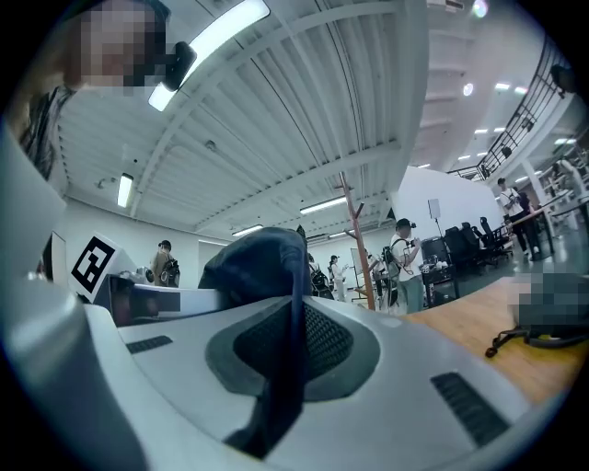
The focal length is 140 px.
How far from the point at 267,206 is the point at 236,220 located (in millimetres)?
1286

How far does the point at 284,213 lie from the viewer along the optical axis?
4.186 m

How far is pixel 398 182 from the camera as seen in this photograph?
103.17 inches

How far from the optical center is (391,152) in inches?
72.15

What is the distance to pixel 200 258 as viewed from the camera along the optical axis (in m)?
4.193

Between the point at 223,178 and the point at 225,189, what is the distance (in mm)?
371

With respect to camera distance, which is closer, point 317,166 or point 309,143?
point 309,143

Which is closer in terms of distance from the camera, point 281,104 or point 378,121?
point 281,104

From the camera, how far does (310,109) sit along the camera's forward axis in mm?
1365

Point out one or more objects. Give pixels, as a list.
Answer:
- cloth (286, 368)

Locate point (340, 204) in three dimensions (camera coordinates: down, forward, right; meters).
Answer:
(-0.809, 3.967, 1.320)

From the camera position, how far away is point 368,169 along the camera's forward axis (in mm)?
2553

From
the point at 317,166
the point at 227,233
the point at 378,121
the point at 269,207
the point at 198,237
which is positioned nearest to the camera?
the point at 378,121

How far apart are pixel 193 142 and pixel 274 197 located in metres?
1.731

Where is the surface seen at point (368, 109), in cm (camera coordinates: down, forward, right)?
(-159.4, 133.7, 94.0)

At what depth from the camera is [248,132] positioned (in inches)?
61.75

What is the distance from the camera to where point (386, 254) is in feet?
5.965

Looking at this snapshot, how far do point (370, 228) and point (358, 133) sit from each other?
4.608 m
